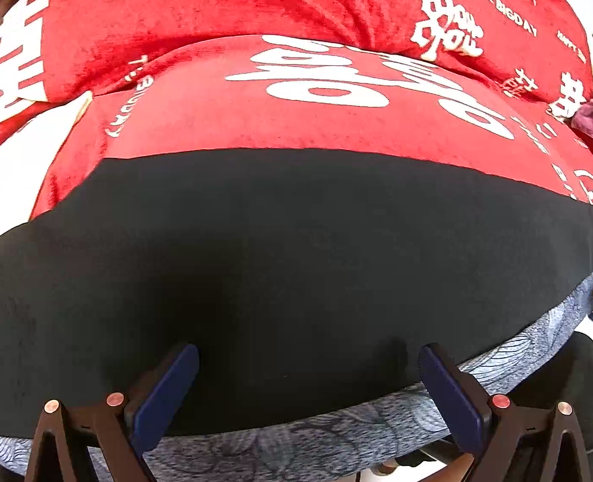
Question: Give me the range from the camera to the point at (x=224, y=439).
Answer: Maybe 3.4 in.

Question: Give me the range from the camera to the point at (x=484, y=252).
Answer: Maybe 5.5 in.

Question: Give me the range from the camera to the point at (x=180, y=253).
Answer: Maybe 4.4 in.

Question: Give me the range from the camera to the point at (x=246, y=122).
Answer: Maybe 7.7 in.

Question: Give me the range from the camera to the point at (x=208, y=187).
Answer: Maybe 5.1 in.

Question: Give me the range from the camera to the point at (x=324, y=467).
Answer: Maybe 3.5 in.

